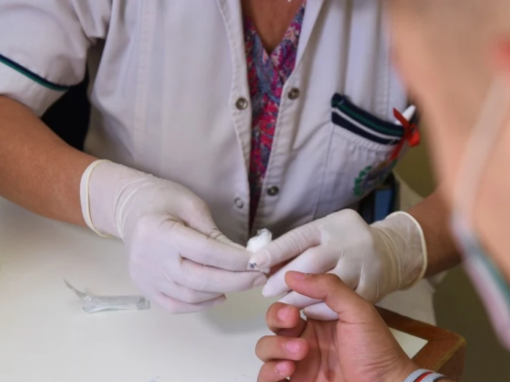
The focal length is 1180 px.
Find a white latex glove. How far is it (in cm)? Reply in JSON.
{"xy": [165, 237], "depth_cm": 90.7}
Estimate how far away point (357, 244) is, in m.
0.942
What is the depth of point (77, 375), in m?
0.881
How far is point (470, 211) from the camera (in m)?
0.414
